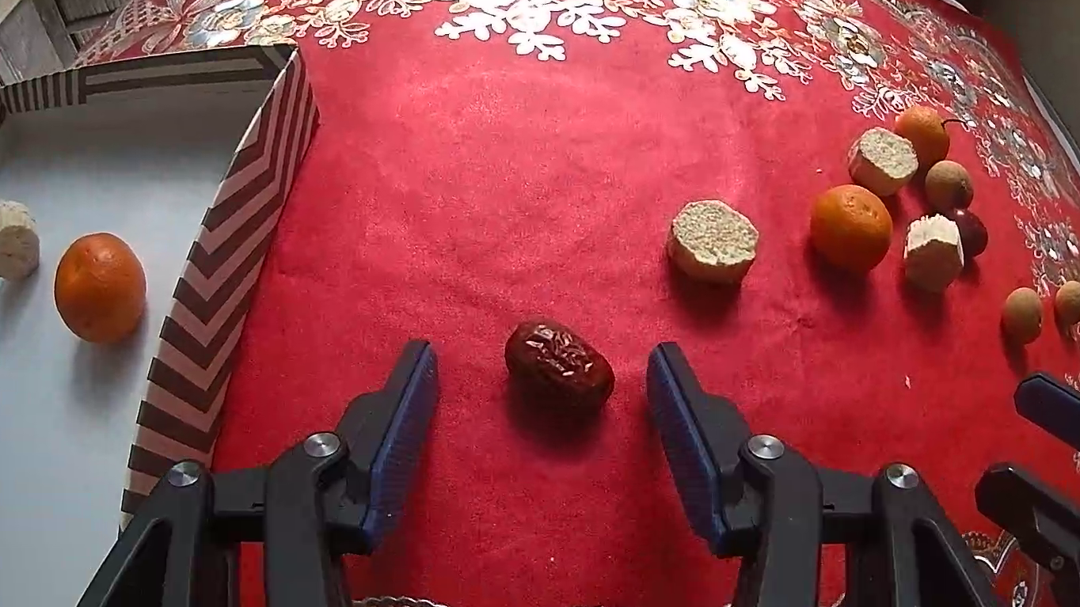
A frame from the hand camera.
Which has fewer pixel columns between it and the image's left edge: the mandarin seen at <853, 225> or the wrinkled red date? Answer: the wrinkled red date
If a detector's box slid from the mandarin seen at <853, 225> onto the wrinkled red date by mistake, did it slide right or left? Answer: left
